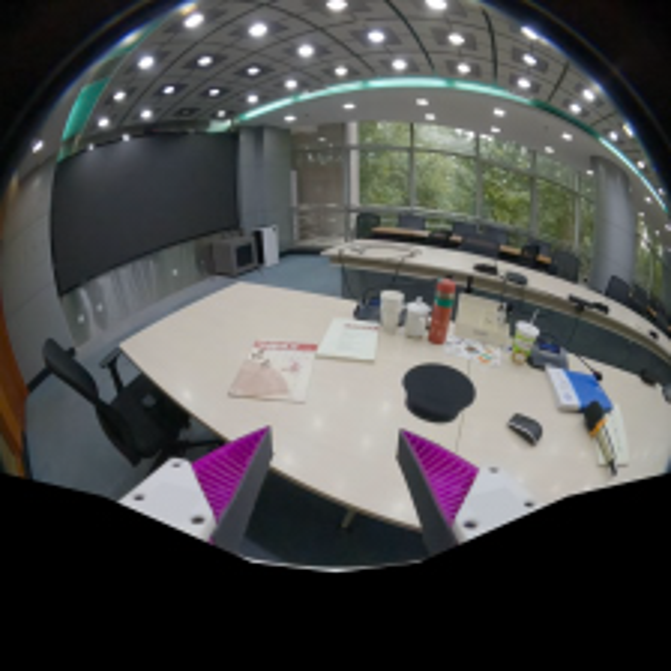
| the pale counter at (301, 420) to the distant mouse at (528, 429) straight line | 55.8 cm |
| range to the pale counter at (301, 420) | 58.5 cm |
| the distant mouse at (528, 429) depth from viewpoint | 46.8 cm |
| spatial distance the point at (304, 202) to the point at (414, 253) | 413.9 cm |
| depth of the point at (280, 501) | 105.7 cm |
| farther target (the point at (304, 202), the point at (414, 253)) | The point at (304, 202) |
| real distance the point at (525, 345) to the point at (280, 501) | 123.1 cm |
| lens-to-point at (525, 345) distance | 68.7 cm |
